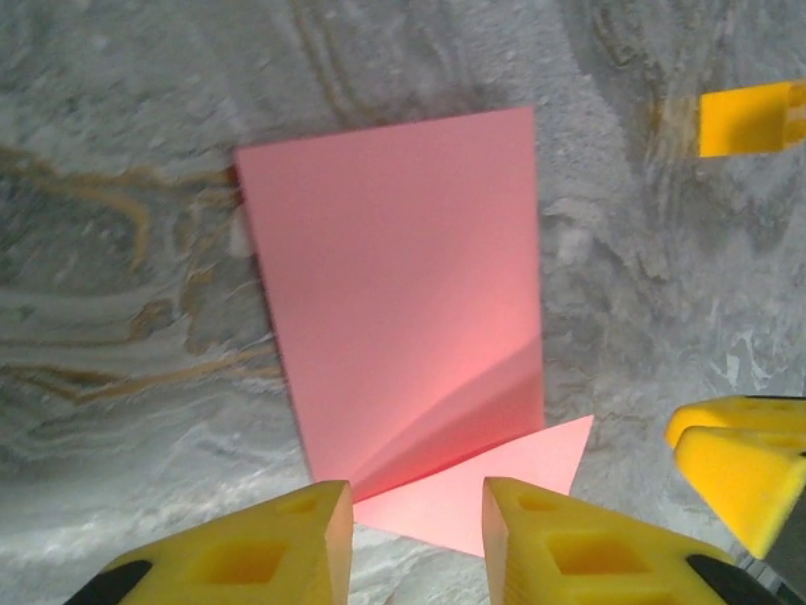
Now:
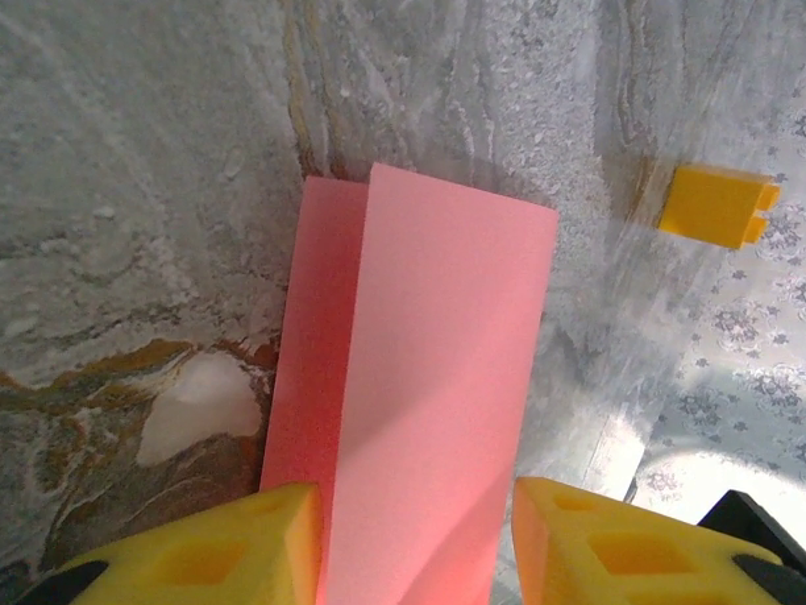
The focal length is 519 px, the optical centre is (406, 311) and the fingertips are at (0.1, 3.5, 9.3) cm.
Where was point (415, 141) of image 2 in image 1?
[393, 50]
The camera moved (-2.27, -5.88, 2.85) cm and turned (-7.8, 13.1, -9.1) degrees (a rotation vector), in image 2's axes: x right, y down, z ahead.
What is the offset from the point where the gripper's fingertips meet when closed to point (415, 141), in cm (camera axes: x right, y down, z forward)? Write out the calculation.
In image 1: (393, 50)
Lens distortion: small
Without the rotation = (393, 50) rotated by (7.8, -13.1, 9.1) degrees = (318, -62)
Shift in y = -62 - 141 = -203 px
Pixels from centre = -62 - 311 = -373 px
Depth = (focal length × move down - pixels from centre × move ahead) / shift = (519 × (-5.88) - (-373) × 2.85) / (-203) = (-3051.72 - (-1063.05)) / (-203) = -1988.67 / (-203) = 9.8 cm
Right of the camera = (x - centre x) × depth / focal length = (415 - 406) × 9.8 / 519 = 0.2 cm
Down from the camera = (y - centre y) × depth / focal length = (141 - 311) × 9.8 / 519 = -3.2 cm
Offset = (right, down, depth) - fingertips = (0.2, -3.2, 9.8) - (0.1, 3.5, 9.3) = (0.1, -6.7, 0.5) cm
Is that point where the fingertips would close? no
